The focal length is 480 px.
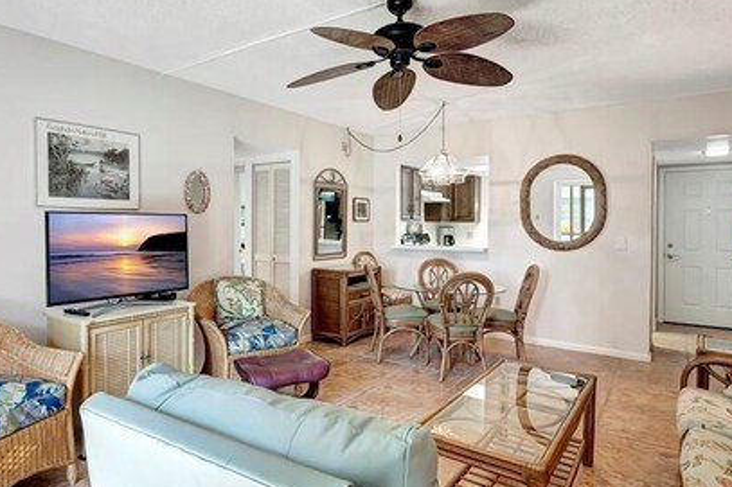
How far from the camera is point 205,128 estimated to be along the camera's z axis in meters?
4.02

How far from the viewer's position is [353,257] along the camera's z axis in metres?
5.89

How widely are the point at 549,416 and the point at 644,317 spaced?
2.92 metres

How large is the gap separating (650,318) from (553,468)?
141 inches

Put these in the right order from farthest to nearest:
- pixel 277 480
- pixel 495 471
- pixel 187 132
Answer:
pixel 187 132 > pixel 495 471 > pixel 277 480

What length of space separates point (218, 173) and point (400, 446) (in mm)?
3660

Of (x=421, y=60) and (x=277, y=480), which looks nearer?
(x=277, y=480)

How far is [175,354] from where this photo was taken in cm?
314

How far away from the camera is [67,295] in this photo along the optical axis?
2767 millimetres

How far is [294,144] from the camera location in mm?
5010

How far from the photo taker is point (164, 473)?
1.02 m

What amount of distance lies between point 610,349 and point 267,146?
3989mm

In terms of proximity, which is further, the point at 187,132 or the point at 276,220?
the point at 276,220

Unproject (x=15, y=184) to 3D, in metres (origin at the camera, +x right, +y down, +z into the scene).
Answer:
(-2.17, -0.37, 2.74)

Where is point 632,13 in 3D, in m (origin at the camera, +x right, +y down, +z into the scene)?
(1.46, -1.29, 2.75)

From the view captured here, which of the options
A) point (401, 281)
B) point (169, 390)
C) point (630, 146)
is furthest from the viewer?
point (401, 281)

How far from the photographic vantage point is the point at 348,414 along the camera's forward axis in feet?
3.39

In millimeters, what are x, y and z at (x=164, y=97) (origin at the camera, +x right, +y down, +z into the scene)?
(-1625, -1170, 3632)

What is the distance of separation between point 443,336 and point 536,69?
7.47ft

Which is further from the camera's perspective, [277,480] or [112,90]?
[112,90]

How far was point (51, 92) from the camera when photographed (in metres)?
2.90

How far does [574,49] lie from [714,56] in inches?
41.0

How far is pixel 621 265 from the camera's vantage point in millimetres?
4961
